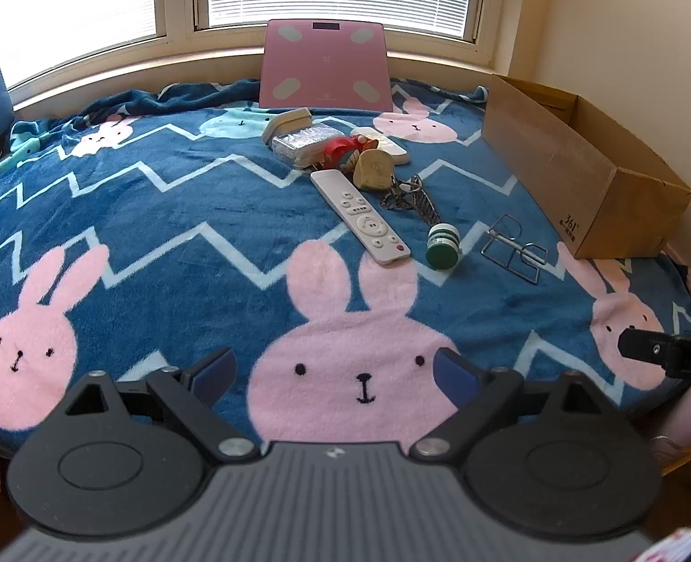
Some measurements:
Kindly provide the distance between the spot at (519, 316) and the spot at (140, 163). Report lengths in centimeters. Approximately 52.4 cm.
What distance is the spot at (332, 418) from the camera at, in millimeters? 203 mm.
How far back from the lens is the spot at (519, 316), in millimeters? The depth is 271 mm.
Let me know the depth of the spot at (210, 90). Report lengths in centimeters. 57.8 cm or so.
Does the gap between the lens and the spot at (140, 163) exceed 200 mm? yes
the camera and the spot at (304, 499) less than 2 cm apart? no
